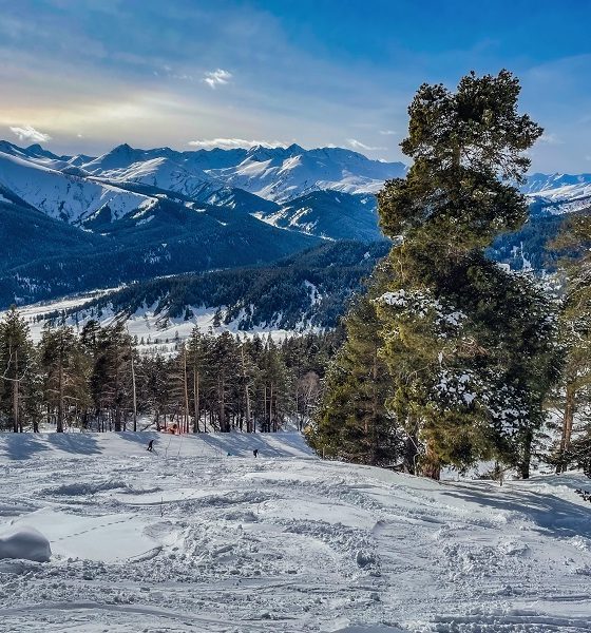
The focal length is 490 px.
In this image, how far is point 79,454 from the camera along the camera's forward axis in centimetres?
3472

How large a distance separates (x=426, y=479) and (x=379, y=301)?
259 inches

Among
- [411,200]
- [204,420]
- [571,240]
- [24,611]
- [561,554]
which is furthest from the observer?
[204,420]

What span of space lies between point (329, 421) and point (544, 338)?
1279 centimetres

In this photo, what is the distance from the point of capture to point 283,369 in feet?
212

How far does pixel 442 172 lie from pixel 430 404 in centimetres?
722

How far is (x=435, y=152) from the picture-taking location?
15453 mm

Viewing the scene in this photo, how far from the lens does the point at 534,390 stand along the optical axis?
15008 mm

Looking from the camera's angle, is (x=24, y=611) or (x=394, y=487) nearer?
(x=24, y=611)

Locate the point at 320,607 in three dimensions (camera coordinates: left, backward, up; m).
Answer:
(-0.34, -6.79, -4.00)

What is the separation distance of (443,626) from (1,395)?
147 ft

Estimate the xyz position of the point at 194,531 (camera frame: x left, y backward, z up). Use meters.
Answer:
(1.95, -9.57, -4.16)

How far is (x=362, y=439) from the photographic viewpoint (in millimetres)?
25000

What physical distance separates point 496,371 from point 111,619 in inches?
482

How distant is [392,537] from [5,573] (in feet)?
23.2

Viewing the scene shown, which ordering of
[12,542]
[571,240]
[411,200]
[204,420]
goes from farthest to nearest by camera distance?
[204,420]
[411,200]
[571,240]
[12,542]

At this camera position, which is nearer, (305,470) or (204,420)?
(305,470)

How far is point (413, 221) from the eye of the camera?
51.2 ft

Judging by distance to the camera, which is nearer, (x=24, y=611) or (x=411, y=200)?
(x=24, y=611)

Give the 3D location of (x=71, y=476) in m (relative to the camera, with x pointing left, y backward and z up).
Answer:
(7.16, -15.77, -5.11)

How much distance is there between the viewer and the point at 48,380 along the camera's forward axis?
159 ft

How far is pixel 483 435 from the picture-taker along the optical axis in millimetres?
13773

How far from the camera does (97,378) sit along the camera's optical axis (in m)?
52.2
